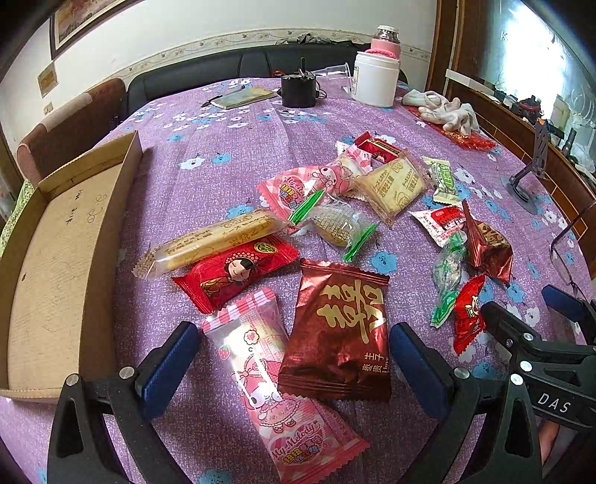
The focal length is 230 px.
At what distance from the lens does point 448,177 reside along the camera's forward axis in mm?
174

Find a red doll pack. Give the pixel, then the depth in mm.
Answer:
(235,272), 117 mm

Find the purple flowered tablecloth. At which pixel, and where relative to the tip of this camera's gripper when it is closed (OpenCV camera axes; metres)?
(231, 149), offset (-0.068, -0.152, 0.094)

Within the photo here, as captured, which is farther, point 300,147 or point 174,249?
point 300,147

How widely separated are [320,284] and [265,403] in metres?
0.06

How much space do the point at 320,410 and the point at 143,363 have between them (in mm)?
73

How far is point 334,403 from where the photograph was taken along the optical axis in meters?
0.09

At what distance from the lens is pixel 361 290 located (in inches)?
4.21

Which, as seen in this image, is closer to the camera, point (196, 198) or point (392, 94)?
point (196, 198)

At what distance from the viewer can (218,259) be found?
0.12 m

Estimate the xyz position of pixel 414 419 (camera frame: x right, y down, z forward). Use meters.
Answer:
(0.061, 0.083, 0.082)

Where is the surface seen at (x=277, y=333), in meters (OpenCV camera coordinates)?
(-0.008, 0.035, 0.101)

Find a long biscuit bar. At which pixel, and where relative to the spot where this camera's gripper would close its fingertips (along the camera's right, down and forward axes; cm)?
[216, 238], offset (-4.3, -4.5, -0.7)

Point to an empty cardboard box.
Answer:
(56,261)

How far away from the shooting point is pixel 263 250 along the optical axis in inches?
5.03

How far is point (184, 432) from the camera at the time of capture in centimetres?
7.8

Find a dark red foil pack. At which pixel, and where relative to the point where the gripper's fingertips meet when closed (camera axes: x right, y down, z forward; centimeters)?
[339, 331], offset (2.0, -0.2, -3.7)

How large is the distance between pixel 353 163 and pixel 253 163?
0.314ft

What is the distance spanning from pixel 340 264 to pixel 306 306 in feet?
0.11

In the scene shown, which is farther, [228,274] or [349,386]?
[228,274]

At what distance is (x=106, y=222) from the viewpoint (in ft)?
0.39

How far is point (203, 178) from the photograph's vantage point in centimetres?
19.6
